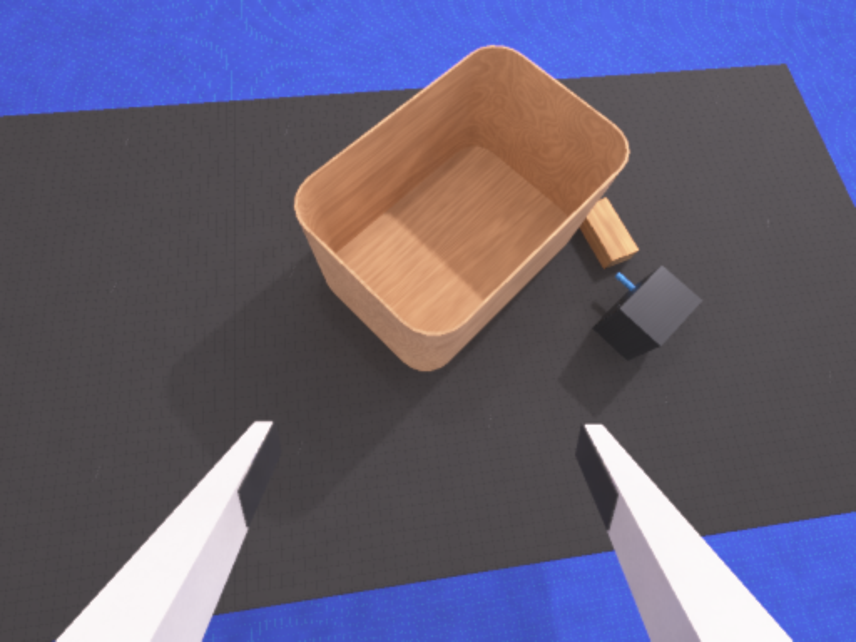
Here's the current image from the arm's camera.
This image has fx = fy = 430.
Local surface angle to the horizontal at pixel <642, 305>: 0 deg
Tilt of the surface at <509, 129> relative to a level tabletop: 90 deg
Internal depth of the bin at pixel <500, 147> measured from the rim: 13.0 centimetres
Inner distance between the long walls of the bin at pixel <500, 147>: 16.4 centimetres
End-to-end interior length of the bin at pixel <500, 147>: 24.7 centimetres
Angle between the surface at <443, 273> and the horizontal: 0 deg
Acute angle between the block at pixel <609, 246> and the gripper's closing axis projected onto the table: 66 deg
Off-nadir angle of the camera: 18 deg
